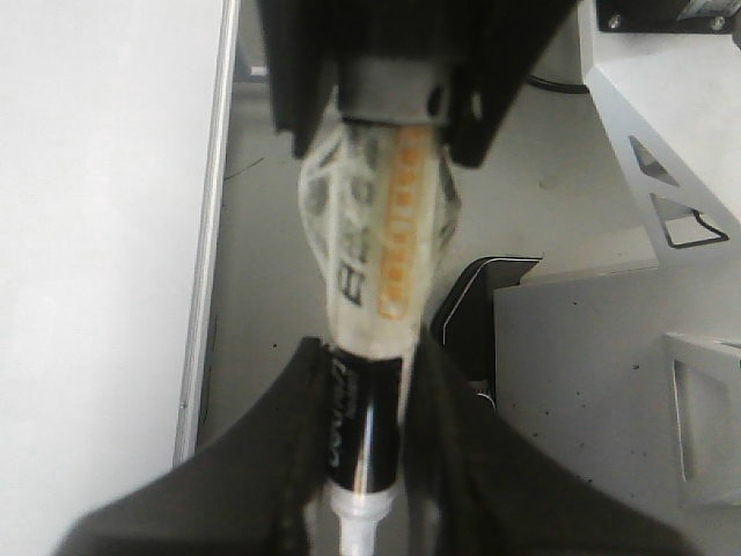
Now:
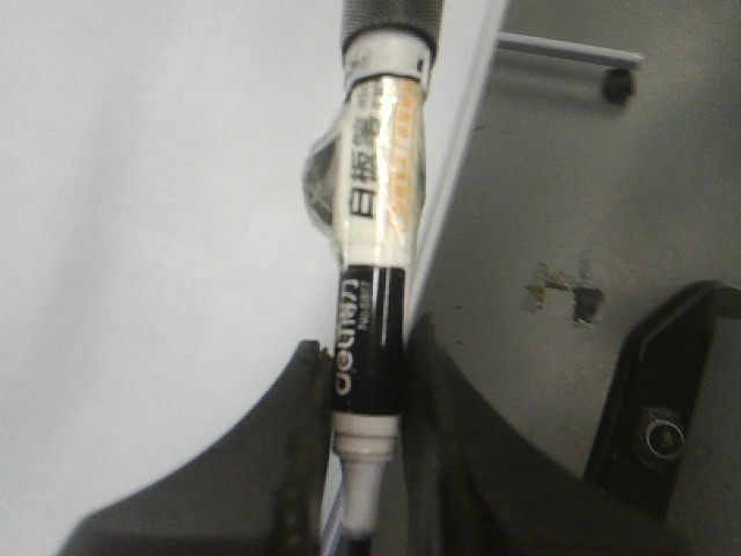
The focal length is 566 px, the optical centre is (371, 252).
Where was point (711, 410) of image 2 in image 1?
[509, 373]
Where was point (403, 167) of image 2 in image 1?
moved
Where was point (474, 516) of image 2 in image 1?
on the gripper
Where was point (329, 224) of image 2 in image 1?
moved
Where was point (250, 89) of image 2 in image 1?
out of view
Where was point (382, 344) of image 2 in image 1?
moved
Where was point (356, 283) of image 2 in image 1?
moved
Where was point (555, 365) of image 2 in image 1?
hidden
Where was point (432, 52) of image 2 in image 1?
moved
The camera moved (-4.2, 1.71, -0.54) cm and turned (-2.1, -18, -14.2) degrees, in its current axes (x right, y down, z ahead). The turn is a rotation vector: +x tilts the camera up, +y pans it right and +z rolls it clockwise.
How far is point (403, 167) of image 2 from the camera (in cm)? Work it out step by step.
Match in image 1: it moved, so can't triangulate
Depth by eye ~ 11.6 cm
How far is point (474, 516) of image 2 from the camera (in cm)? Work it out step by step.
Match in image 1: it moves with the camera, so can't triangulate
Depth by eye ~ 6.6 cm
